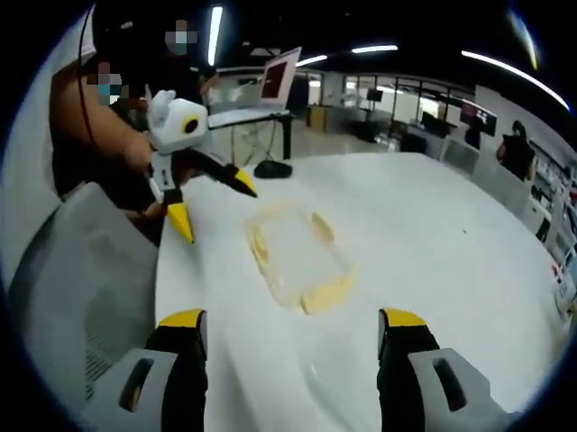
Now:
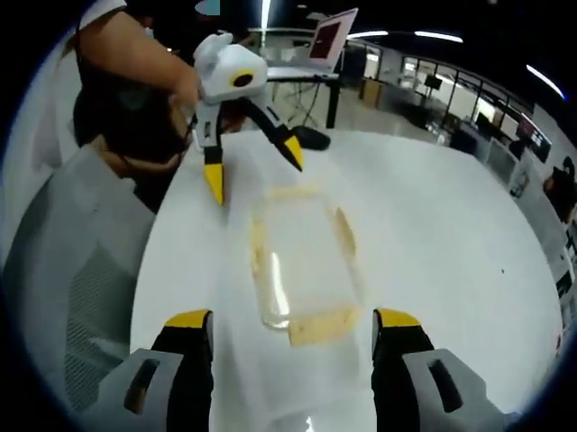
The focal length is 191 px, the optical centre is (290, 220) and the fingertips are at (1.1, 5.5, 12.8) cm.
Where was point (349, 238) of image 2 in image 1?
[327, 231]
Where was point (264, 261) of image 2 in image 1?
[268, 257]
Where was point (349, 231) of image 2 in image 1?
[326, 224]
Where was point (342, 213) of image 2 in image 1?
[318, 214]
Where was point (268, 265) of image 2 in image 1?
[271, 259]
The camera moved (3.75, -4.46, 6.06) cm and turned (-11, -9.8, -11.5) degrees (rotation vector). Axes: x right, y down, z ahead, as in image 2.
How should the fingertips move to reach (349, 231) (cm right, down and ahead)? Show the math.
Same point in image 1: (326, 224)
Lens distortion: small
Corrected for the turn = (326, 224) rotated by (11, 9.8, 11.5) degrees = (364, 197)
Parallax in y = 197 − 231 = -34 px
Pixels from centre = 197 − 220 = -23 px
Depth = (focal length × move down − pixels from centre × move ahead) ÷ parallax = (191 × (-4.46) − (-23) × 6.06) ÷ (-34) = (-851.86 − (-139.38)) ÷ (-34) = -712.48 ÷ (-34) = 21.0 cm
Right of the camera = (x − centre x) × depth ÷ focal length = (349 − 290) × 21.0 ÷ 191 = 6.5 cm
Down from the camera = (y − centre y) × depth ÷ focal length = (231 − 220) × 21.0 ÷ 191 = 1.2 cm
From the fingertips = (right, down, depth) − fingertips = (6.5, 1.2, 21.0) − (1.1, 5.5, 12.8) = (5.4, -4.3, 8.2) cm
Is that point where the fingertips would close? no
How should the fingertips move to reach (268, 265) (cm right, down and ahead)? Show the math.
Same point in image 1: (271, 259)
Lens distortion: small
Corrected for the turn = (271, 259) rotated by (11, 9.8, 11.5) degrees = (300, 221)
Parallax in y = 221 − 265 = -44 px
Pixels from centre = 221 − 220 = 1 px
Depth = (focal length × move down − pixels from centre × move ahead) ÷ parallax = (191 × (-4.46) − 1 × 6.06) ÷ (-44) = (-851.86 − 6.06) ÷ (-44) = -857.92 ÷ (-44) = 19.5 cm
Right of the camera ≈ -2.4 cm
Down from the camera ≈ 4.6 cm
From the fingertips = (right, down, depth) − fingertips = (-2.4, 4.6, 19.5) − (1.1, 5.5, 12.8) = (-3.5, -0.9, 6.7) cm
Is that point where the fingertips would close? no
